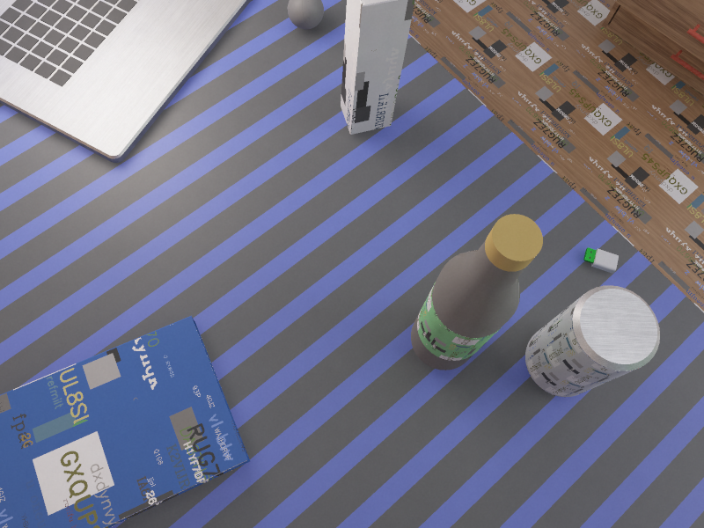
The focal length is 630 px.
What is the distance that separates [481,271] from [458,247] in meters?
0.22

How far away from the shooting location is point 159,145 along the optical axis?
637 mm

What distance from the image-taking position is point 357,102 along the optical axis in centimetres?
60.3

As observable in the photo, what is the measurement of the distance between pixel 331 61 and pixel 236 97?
11.2 cm

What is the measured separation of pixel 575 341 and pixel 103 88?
0.52 meters

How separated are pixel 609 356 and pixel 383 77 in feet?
1.02

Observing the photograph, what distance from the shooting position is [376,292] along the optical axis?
592mm

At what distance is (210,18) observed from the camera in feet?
2.25

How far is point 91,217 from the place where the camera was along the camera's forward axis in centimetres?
60.5

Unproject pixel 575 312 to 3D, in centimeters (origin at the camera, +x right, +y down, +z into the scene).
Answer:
(16.7, 3.6, 46.8)

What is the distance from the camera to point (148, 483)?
1.647ft

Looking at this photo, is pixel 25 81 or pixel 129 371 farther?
pixel 25 81

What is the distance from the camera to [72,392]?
525 mm

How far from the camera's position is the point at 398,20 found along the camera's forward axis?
0.51 metres

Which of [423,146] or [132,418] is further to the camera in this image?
[423,146]

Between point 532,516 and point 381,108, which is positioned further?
point 381,108

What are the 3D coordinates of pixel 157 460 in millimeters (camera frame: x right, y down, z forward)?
(-158, 160, 508)

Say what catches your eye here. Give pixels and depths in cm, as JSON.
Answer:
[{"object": "bottle", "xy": [475, 295], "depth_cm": 41.6}, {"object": "plug", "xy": [601, 260], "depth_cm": 60.7}, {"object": "can", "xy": [593, 341], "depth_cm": 45.8}]
